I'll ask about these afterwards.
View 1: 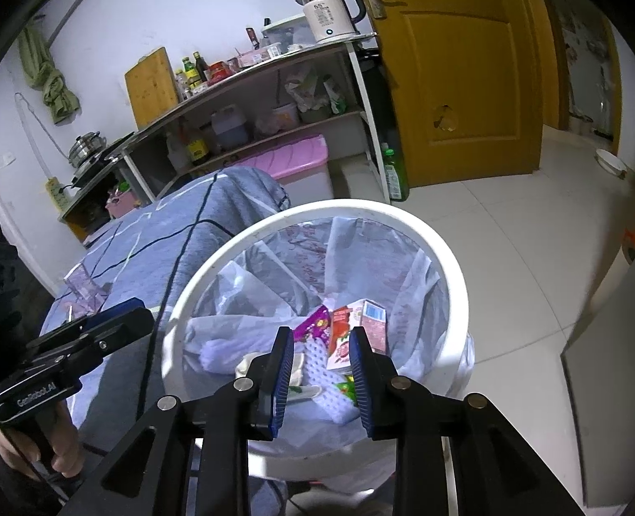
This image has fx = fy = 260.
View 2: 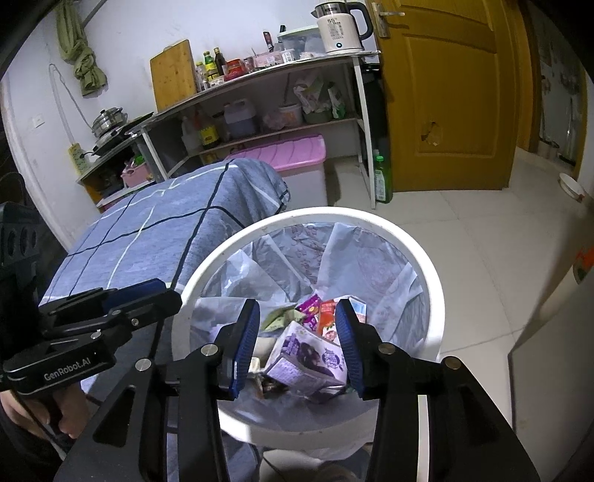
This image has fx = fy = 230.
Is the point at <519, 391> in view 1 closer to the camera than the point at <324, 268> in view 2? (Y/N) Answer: N
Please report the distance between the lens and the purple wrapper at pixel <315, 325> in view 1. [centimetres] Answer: 30.0
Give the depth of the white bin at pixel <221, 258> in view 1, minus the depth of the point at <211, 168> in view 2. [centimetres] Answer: -21.5
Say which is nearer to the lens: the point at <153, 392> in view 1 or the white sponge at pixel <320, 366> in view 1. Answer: point at <153, 392> in view 1
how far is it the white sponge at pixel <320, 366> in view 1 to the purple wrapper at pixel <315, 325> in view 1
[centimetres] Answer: 5.5
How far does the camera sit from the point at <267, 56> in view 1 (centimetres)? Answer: 88.6
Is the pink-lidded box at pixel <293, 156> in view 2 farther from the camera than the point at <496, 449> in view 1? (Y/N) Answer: Y
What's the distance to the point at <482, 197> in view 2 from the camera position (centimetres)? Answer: 92.8
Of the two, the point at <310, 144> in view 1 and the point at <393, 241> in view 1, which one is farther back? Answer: point at <310, 144> in view 1
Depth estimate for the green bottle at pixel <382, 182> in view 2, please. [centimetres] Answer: 97.7
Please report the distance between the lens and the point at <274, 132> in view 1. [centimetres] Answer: 107.9
